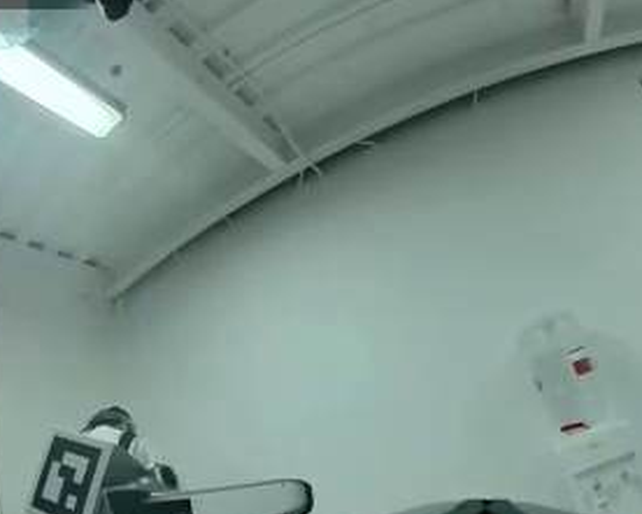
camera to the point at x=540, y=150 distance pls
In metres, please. Roughly 1.573 metres from the viewpoint.
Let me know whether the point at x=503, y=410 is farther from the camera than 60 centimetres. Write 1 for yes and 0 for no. 1
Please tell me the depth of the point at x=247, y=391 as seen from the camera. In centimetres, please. That's 207.7 centimetres.
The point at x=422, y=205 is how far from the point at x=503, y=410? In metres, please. roughly 1.125 metres
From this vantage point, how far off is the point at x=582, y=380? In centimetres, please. Close to 92.5 centimetres.
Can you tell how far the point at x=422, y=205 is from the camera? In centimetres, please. Looks like 183.3 centimetres.
